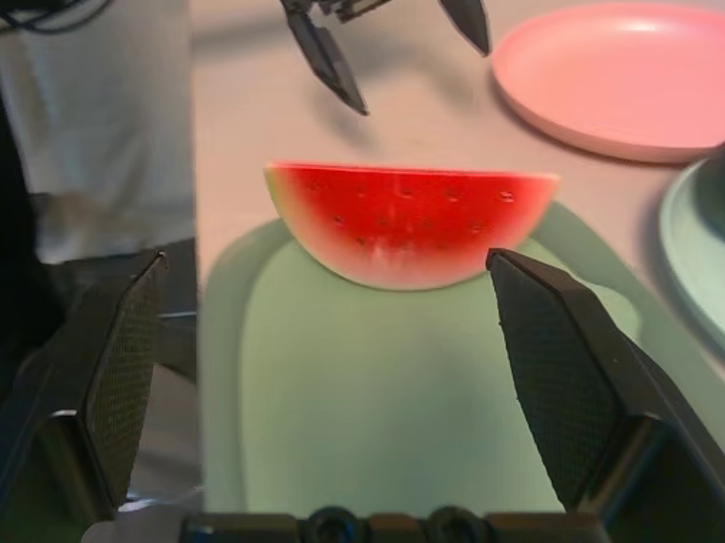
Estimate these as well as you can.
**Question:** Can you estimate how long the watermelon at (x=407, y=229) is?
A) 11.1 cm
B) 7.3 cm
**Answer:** A) 11.1 cm

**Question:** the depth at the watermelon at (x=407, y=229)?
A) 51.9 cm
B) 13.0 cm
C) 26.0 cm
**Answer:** C) 26.0 cm

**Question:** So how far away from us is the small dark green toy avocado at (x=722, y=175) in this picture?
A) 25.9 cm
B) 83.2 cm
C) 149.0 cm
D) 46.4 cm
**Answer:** A) 25.9 cm

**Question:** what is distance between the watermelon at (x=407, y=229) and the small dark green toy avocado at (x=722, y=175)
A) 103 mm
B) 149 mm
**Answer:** B) 149 mm

